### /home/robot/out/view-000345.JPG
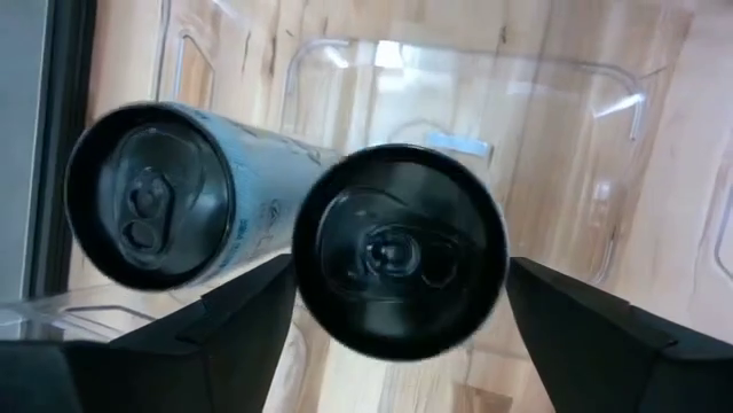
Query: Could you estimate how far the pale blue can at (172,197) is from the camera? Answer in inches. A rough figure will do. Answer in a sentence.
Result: The estimated depth of the pale blue can at (172,197) from the camera is 4 inches.
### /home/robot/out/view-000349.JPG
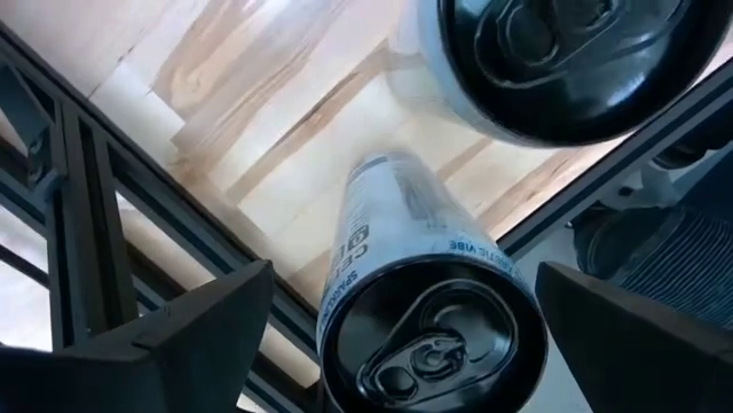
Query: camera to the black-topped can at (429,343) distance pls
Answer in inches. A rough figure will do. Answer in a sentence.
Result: From where the picture was taken, the black-topped can at (429,343) is about 4 inches away.
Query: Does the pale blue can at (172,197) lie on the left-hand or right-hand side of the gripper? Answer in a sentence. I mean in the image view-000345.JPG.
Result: To grasp the pale blue can at (172,197), the jaws have to slide left.
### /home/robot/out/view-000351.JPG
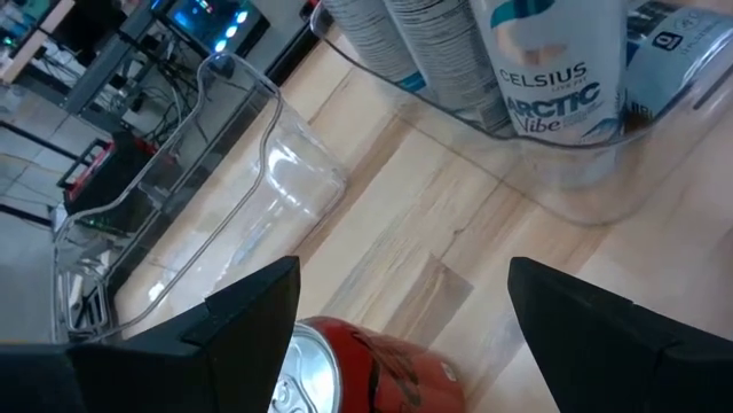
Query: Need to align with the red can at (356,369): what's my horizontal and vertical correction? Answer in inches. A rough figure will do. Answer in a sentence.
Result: The lateral and vertical move bringing the gripper in line with the red can at (356,369) is 1 inch left and 2 inches down.
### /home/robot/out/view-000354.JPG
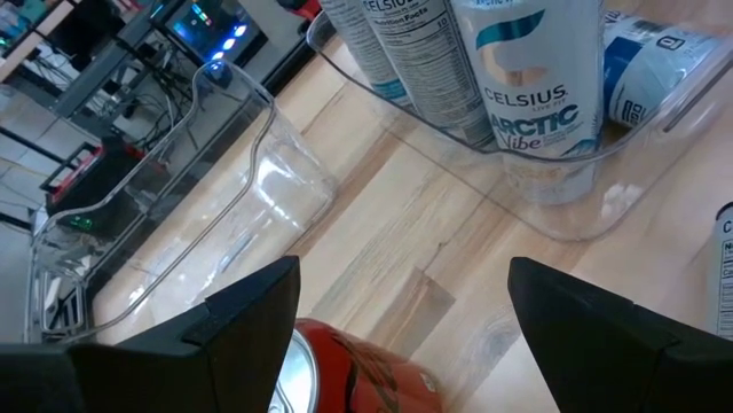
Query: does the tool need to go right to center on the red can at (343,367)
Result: no
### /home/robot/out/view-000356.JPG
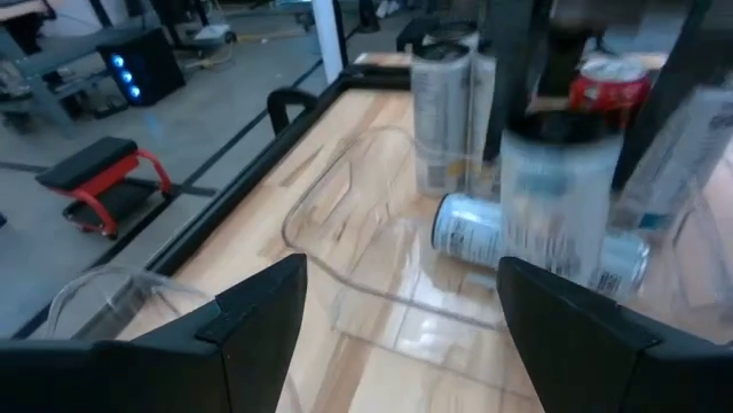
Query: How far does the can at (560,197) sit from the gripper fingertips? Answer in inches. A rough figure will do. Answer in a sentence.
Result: The distance from the fingertips to the can at (560,197) is 4 inches.
